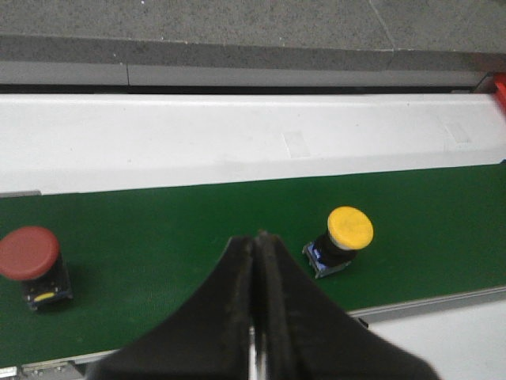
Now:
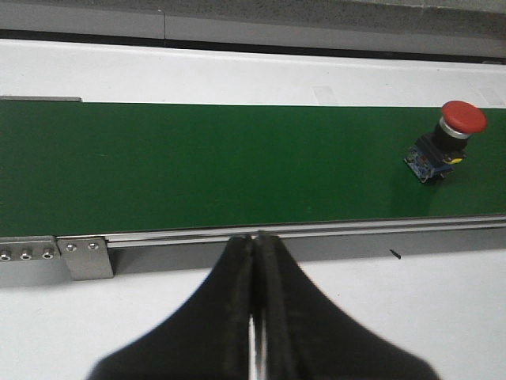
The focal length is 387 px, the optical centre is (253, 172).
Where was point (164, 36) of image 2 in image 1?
[128, 82]
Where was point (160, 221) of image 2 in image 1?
[129, 339]
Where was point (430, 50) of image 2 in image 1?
[400, 83]
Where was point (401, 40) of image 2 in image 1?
[371, 77]
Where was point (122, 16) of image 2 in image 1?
[81, 67]
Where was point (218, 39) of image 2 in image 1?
[185, 83]
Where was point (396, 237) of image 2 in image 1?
hidden
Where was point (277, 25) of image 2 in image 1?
[246, 69]
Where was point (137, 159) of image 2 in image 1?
[103, 262]
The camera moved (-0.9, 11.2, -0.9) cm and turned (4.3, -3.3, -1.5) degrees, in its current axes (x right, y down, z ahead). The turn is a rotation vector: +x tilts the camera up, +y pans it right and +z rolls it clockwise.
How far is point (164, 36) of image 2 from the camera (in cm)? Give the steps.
In image 1: (128, 82)
Lens distortion: small
With the camera's turn undone = (128, 82) rotated by (-4.3, 3.3, 1.5) degrees = (156, 111)
Shift in y = 111 - 36 = 75 px
Pixels from centre = 111 - 172 = -61 px
Depth = (focal length · move down - pixels from centre · move ahead) / shift = (387 · 11.2 - (-61) · (-0.9)) / 75 = (4334.4 - 54.9) / 75 = 4279.5 / 75 = 57.1 cm
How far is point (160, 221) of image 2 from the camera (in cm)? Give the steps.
In image 1: (129, 339)
Lens distortion: small
With the camera's turn undone = (129, 339) rotated by (-4.3, 3.3, 1.5) degrees = (144, 368)
Shift in y = 368 - 221 = 147 px
Pixels from centre = 368 - 172 = 196 px
Depth = (focal length · move down - pixels from centre · move ahead) / shift = (387 · 11.2 - 196 · (-0.9)) / 147 = (4334.4 - (-176.4)) / 147 = 4510.8 / 147 = 30.7 cm
